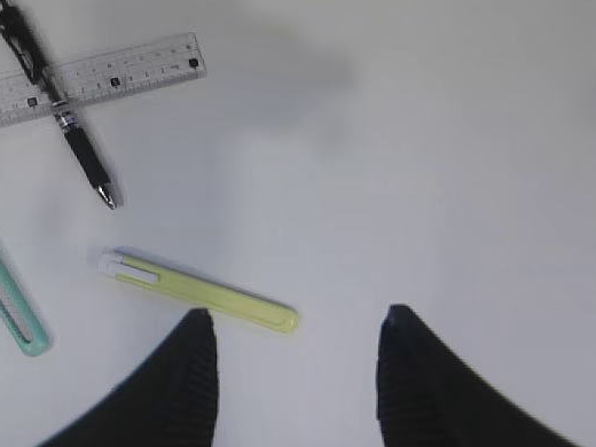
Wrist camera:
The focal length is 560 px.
The scene depth at pixel [481, 63] is 0.363m.
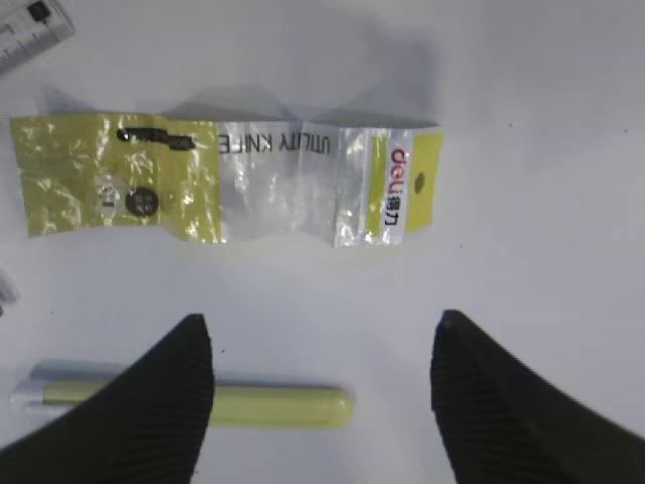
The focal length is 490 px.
The scene depth at pixel [567, 116] is 0.177m.
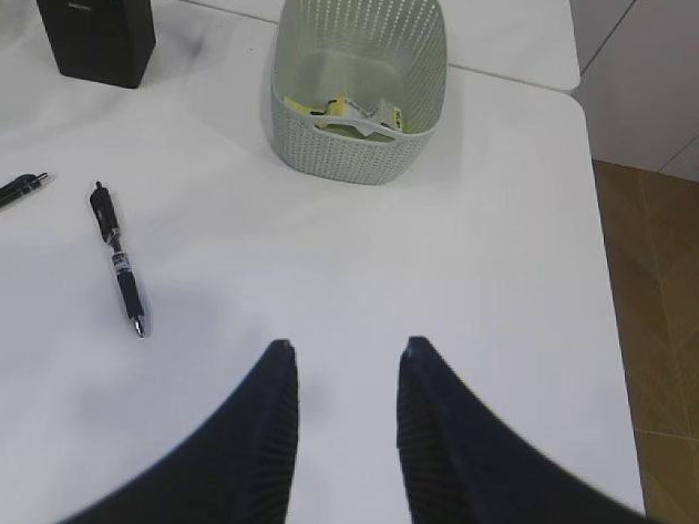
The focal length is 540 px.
The scene depth at pixel [11, 387] is 0.385m.
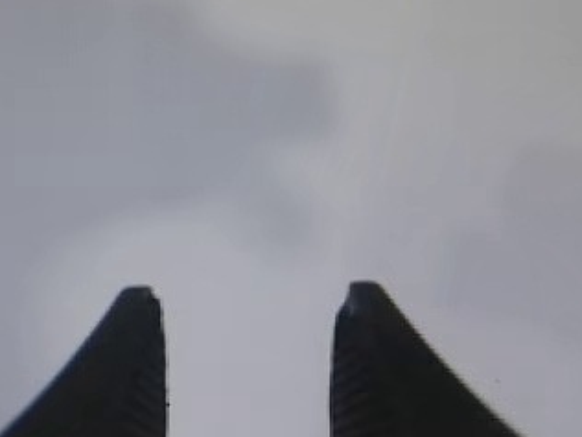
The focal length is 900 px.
The scene depth at pixel [297, 30] is 0.278m.
